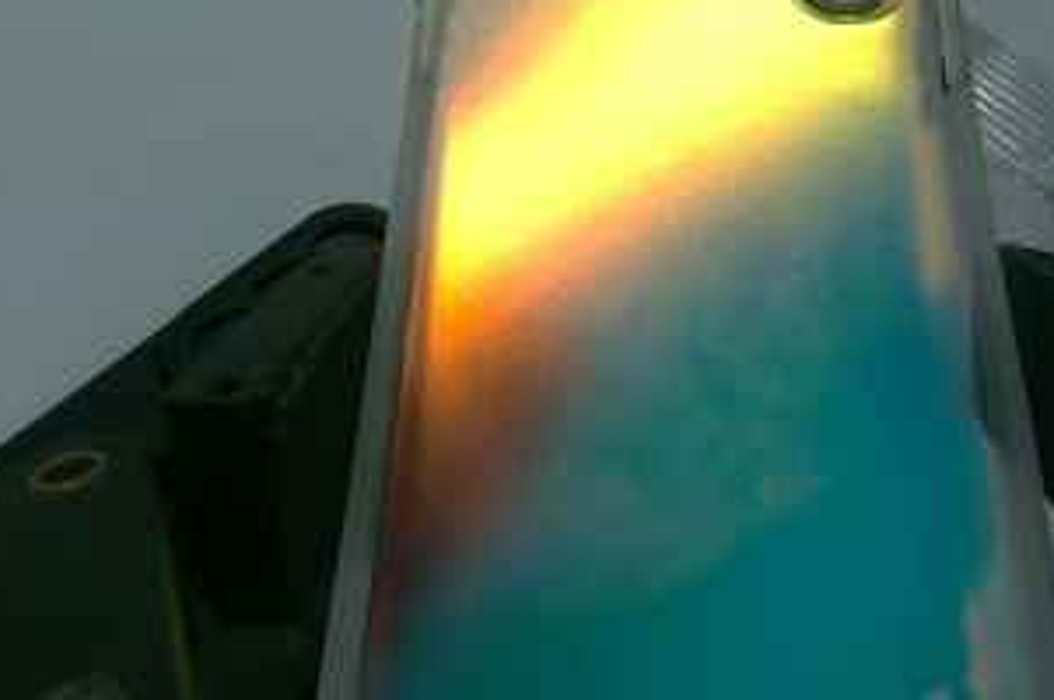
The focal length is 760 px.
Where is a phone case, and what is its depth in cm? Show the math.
Pixel: (705, 505)
Edge pixels: (383, 280), (996, 280)
Span in the image = 996 - 383 = 613 px
Real span: about 6.9 cm
Distance = focal length * real span / span in the image = 760 * 6.9 / 613 = 8.6 cm
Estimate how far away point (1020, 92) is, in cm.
32.5
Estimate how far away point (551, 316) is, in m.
0.084
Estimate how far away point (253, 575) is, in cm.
7.0
